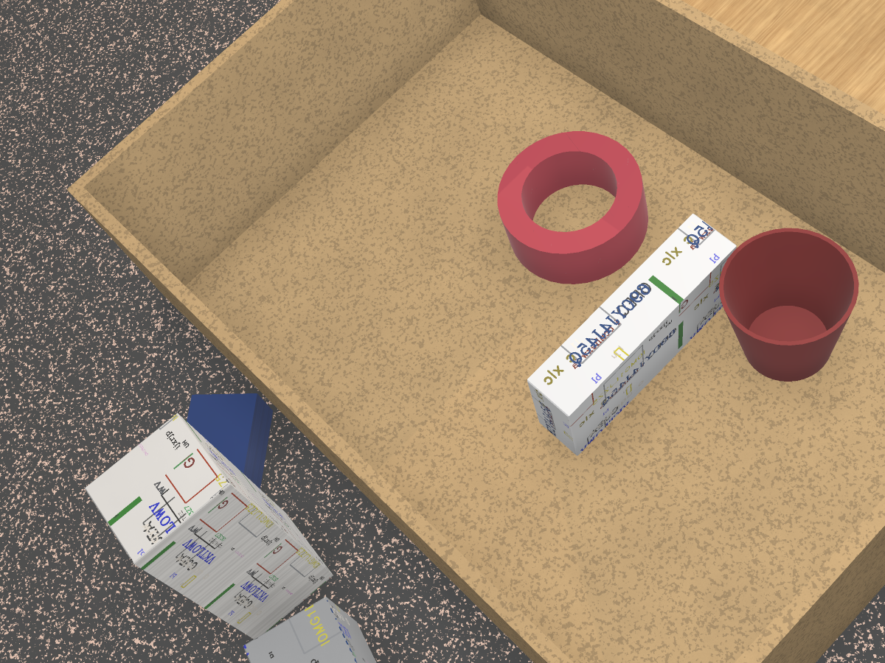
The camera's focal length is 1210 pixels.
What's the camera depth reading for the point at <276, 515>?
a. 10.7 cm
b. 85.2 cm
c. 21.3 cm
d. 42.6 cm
b.
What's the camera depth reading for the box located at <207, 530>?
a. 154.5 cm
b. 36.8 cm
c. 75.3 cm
c.
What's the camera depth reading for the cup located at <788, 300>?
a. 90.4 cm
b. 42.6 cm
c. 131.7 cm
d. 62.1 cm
a.
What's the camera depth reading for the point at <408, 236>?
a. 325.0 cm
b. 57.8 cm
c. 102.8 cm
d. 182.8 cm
c.
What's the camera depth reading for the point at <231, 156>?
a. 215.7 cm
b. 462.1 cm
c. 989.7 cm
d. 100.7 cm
d.
